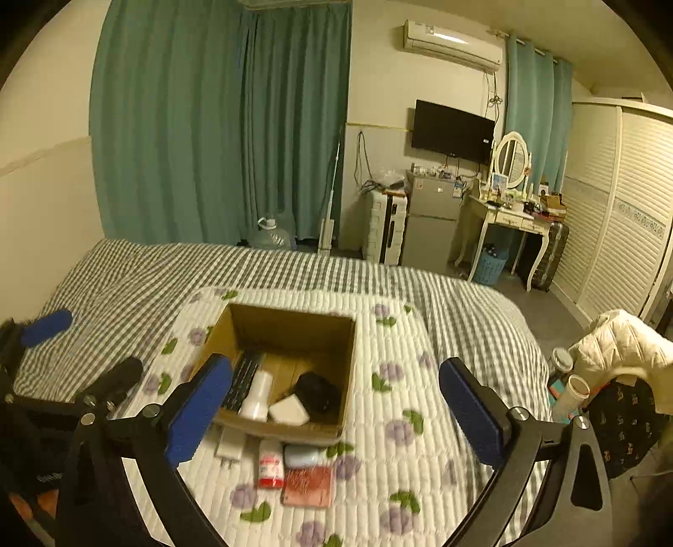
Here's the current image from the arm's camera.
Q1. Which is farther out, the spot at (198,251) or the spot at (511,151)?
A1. the spot at (511,151)

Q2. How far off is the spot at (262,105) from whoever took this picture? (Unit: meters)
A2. 1.85 meters

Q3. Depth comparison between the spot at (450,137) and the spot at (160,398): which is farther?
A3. the spot at (450,137)

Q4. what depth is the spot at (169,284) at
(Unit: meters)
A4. 0.57 meters

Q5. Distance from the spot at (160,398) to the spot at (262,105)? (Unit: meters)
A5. 2.36 meters

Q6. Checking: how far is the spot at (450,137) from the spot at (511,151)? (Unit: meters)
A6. 0.61 meters

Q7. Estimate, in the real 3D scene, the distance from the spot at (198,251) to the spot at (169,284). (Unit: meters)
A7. 0.18 meters

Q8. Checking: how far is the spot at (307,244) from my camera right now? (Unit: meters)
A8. 2.44 meters

